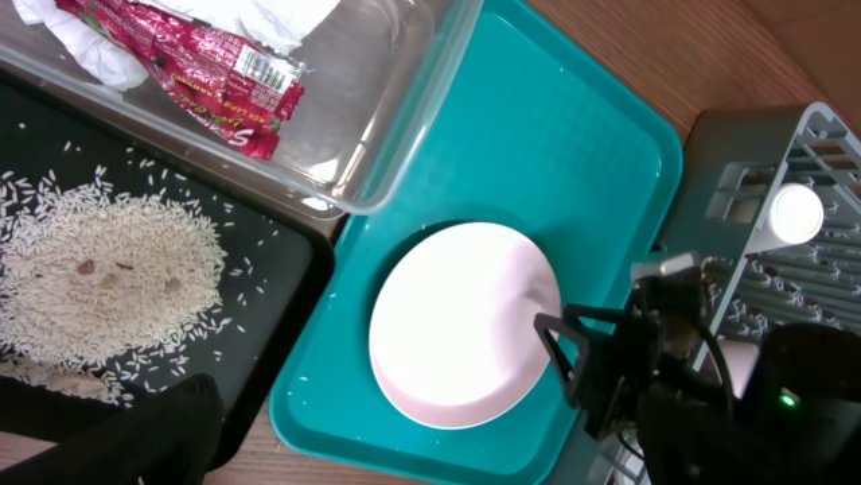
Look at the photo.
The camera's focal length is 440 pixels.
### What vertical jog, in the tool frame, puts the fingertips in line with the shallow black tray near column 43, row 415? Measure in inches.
6.1 down

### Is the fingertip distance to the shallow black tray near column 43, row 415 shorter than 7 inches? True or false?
False.

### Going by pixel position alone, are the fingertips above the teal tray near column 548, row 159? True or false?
False.

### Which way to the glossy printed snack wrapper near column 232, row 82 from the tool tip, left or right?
left

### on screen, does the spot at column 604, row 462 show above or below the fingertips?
Below.

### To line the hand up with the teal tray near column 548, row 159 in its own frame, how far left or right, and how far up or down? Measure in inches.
4.3 right, 1.5 down

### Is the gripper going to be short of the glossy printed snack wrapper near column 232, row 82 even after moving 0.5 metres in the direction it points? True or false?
False.

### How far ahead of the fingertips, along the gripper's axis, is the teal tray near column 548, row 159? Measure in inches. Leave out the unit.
13.2

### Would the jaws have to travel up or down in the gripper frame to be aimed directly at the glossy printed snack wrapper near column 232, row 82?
up

